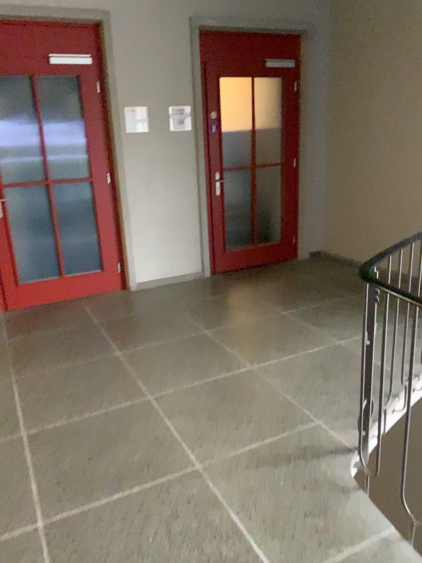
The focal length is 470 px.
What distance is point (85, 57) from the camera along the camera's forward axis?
13.1 ft

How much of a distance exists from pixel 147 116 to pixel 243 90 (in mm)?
1091

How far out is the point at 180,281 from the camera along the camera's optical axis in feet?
15.7

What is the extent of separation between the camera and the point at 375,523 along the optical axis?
1762mm

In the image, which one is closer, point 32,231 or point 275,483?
point 275,483

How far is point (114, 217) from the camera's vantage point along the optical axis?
4.47 metres

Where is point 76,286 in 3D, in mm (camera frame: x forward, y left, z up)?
(4457, 1270, -101)

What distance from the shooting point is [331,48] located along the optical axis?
16.4 ft

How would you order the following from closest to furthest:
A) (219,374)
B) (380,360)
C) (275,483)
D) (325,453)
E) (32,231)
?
(380,360)
(275,483)
(325,453)
(219,374)
(32,231)

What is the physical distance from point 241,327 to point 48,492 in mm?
1940

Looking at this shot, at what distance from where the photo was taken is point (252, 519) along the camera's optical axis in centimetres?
182

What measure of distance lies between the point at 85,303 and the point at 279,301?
5.83ft

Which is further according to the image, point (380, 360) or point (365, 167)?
point (365, 167)

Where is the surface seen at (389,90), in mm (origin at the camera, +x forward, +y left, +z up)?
(4297, -1645, 1701)

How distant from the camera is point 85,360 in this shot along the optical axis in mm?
3213

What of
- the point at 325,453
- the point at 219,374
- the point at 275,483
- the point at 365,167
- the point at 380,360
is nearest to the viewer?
the point at 380,360

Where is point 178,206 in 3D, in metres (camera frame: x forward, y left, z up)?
(4.68, 0.32, 0.69)

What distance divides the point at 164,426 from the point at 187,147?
296 cm

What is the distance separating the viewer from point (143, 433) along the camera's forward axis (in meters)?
2.39

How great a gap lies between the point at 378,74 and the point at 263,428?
11.8 ft

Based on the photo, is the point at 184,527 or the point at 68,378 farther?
the point at 68,378

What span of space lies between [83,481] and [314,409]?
4.02 ft

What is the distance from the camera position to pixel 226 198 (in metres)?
5.00
